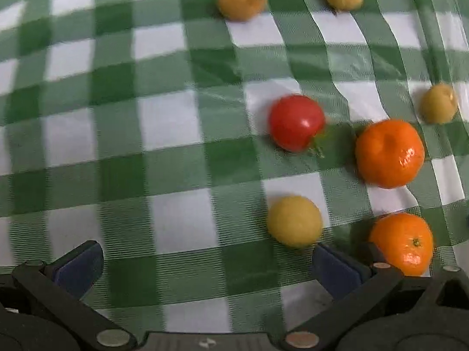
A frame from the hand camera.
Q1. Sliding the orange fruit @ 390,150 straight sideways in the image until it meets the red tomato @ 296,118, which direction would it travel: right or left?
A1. Left

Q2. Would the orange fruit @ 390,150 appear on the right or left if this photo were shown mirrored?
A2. Left

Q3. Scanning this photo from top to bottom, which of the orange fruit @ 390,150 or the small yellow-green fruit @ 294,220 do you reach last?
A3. The small yellow-green fruit

